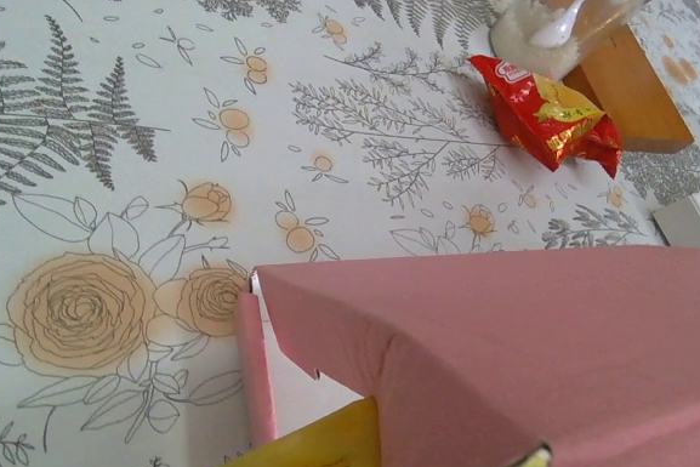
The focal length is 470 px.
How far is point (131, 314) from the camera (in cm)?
15.5
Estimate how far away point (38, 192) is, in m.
0.16
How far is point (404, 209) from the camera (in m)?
0.23
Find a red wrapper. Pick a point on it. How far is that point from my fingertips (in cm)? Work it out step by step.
Where the fingertips would meet: pixel (386, 424), depth ≈ 9.4 cm
Red wrapper: pixel (545, 117), depth ≈ 27.1 cm
Ahead = object depth - fingertip depth = 27.1 - 9.4 = 17.7 cm
Right of the fingertips ≈ 9.5 cm
Down from the fingertips ≈ -11.2 cm
Distance = √(ahead² + right² + down²) = √(17.7² + 9.5² + (-11.2)²) = 23.0 cm
